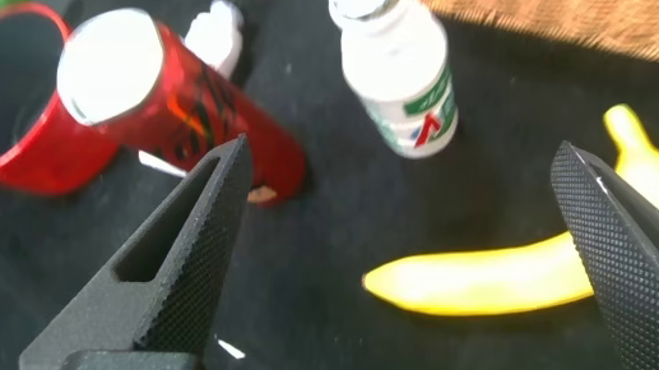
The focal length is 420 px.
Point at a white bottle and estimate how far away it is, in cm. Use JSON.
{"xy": [394, 37], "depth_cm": 16.8}
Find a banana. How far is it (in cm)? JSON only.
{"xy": [519, 278], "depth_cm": 21.6}
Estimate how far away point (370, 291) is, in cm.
26.3
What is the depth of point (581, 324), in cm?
22.6
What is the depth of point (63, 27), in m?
0.317
